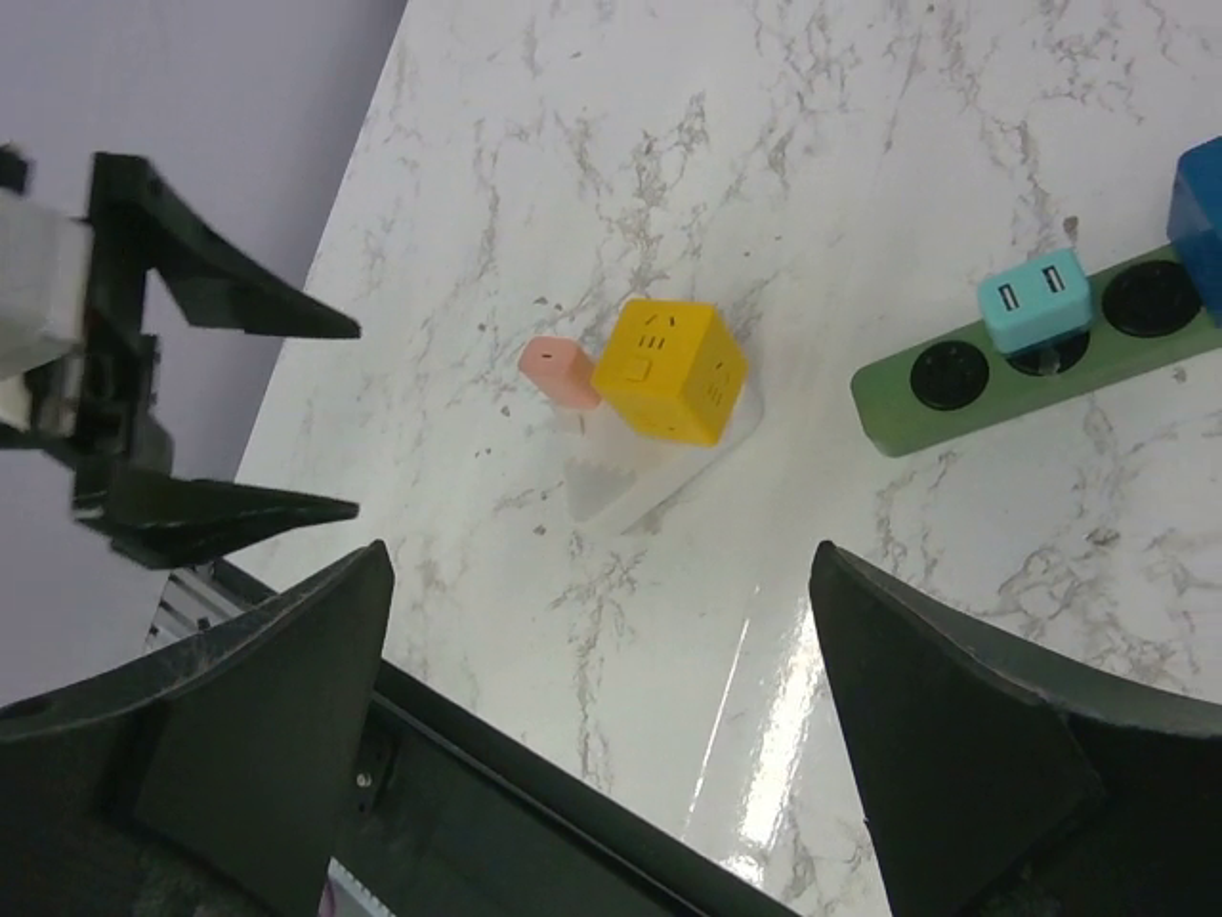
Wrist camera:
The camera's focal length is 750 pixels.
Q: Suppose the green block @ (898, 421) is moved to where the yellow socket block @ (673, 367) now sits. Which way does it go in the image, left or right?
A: Left.
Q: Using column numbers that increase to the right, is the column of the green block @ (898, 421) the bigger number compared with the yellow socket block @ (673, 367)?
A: Yes.
